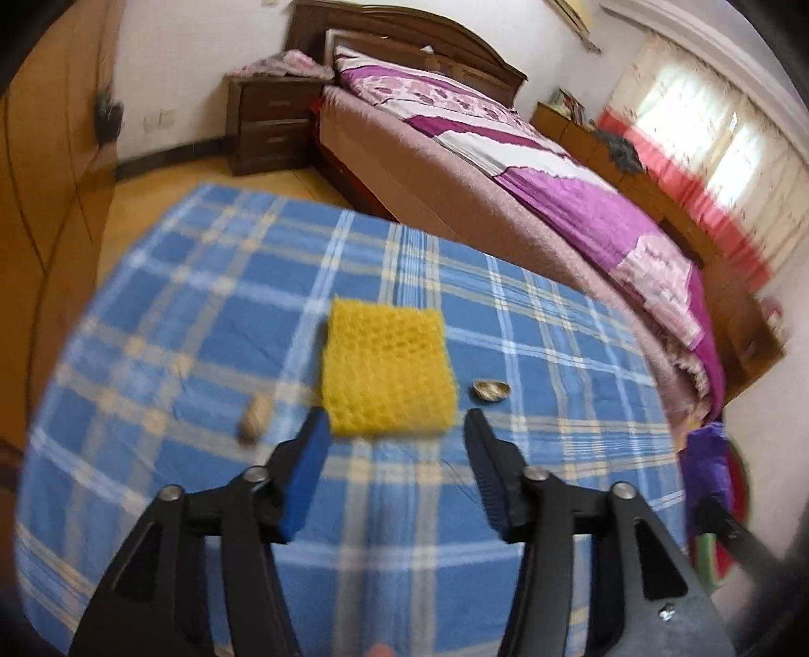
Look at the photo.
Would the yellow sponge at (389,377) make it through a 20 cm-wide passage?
yes

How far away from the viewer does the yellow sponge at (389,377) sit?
The camera is 17.0 cm from the yellow sponge at (389,377).

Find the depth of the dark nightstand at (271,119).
I'd estimate 108.6 cm.

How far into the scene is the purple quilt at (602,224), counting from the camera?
It's roughly 74.0 cm from the lens.

